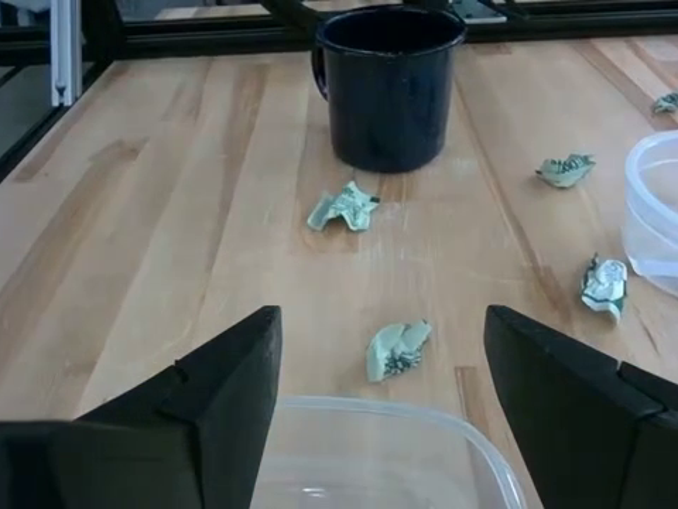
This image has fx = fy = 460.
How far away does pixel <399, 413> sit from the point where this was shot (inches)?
8 in
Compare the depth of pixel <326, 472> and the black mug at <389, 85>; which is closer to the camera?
pixel <326, 472>
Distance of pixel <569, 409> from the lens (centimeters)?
7 cm
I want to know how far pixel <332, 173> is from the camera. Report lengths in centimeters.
34 cm
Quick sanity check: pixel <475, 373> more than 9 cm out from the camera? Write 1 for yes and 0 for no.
1
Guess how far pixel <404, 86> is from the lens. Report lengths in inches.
11 in
